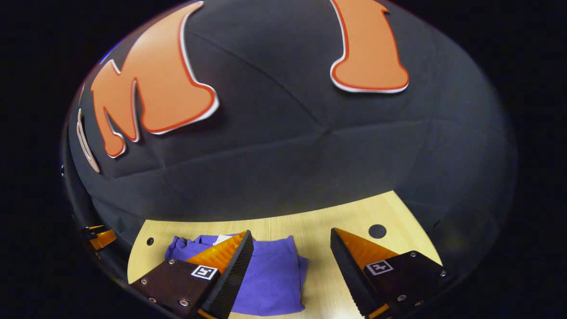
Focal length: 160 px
- the garment located at (273,272) distance from lens: 270 millimeters.
- point (308,250) camera depth: 327 millimeters.
- closer to viewer point (238,120) vs point (417,189): Point (238,120).
- straight-line distance point (312,222) to the garment located at (273,272): 202 millimeters.
- deeper object, point (276,88) vs point (180,206): Point (180,206).
- point (308,250) → point (367,97) length: 402 millimeters.
- point (312,222) distance to camera: 413 millimeters.
